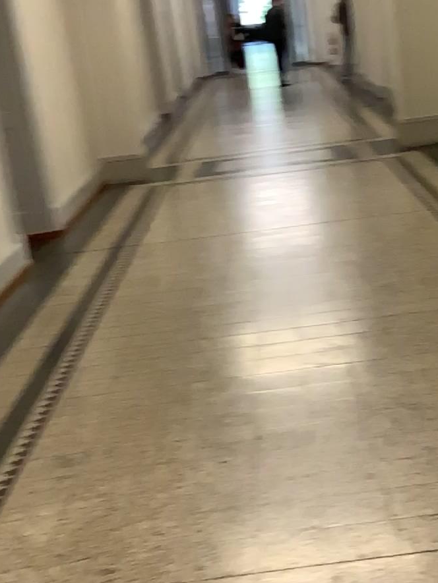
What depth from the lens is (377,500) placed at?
10.2 ft

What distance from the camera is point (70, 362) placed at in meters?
4.80

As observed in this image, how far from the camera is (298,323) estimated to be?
4924mm

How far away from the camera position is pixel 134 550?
9.99ft

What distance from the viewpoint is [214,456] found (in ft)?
11.9

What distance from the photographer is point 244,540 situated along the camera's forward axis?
3006mm

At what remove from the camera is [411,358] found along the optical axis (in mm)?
4290
